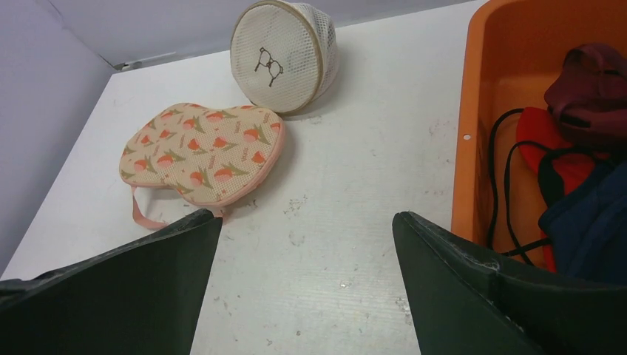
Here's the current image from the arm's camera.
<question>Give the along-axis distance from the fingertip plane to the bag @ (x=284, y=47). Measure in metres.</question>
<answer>0.353 metres forward.</answer>
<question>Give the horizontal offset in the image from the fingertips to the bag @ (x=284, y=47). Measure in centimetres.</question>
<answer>Something like 3.5 centimetres to the left.</answer>
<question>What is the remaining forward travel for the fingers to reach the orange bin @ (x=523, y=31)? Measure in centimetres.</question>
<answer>It's 27.2 centimetres.</answer>
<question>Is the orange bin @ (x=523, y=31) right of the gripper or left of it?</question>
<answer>right</answer>
